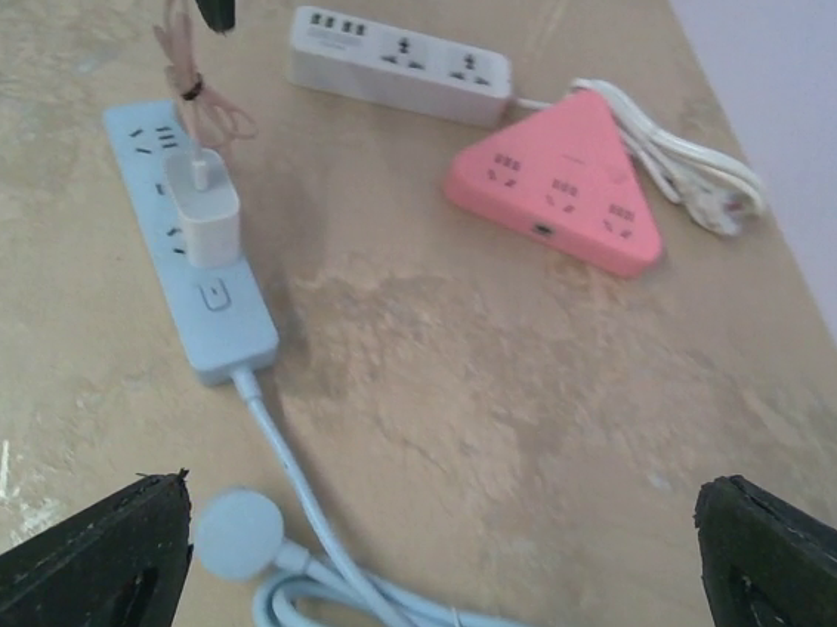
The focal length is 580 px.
Query: Relative to where the hand is now, is the plug at (198, 184) left or right?
Result: left
Query: Relative to where the hand is now, is the white power strip at (346, 55) left or right?
Result: left
Query: Relative to where the hand is now, is the socket at (550, 176) left or right?
Result: right
Query: Depth of the white power strip at (346, 55) from the viewer?
Result: 39.3 centimetres
Query: you need to point at the white power strip at (346, 55) - up or down in your camera picture?
Result: up
Query: how far do the fingers have to go forward to get to the plug at (198, 184)
Result: 19.3 centimetres
